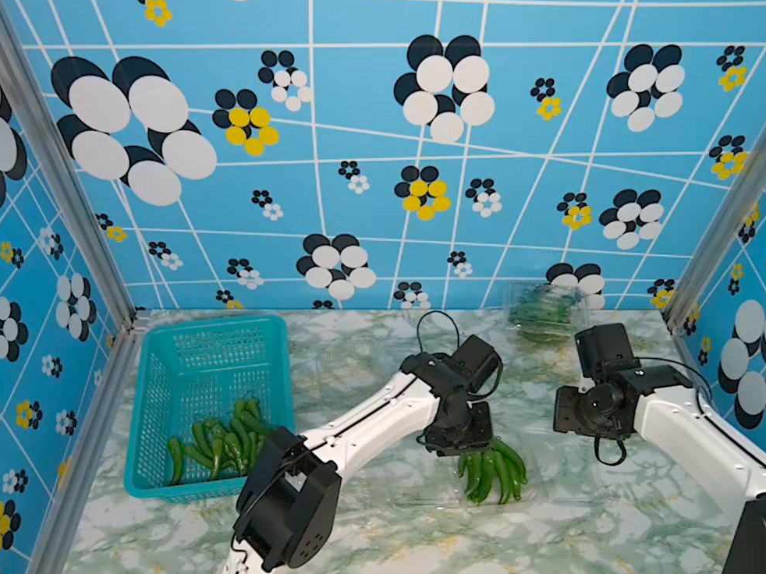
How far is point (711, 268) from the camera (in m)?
1.13
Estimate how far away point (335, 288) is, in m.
1.23
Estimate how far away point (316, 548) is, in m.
0.62
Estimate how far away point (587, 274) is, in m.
1.20
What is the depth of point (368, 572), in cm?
88.9
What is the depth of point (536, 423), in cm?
106.2
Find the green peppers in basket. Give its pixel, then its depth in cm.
(229, 444), 96.9 cm
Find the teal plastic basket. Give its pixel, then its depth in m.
(206, 387), 1.112 m
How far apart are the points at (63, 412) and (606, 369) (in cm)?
91.1
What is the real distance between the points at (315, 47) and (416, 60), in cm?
15.3
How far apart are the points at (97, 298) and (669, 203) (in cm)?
112.5
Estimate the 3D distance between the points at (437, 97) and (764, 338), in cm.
69.9
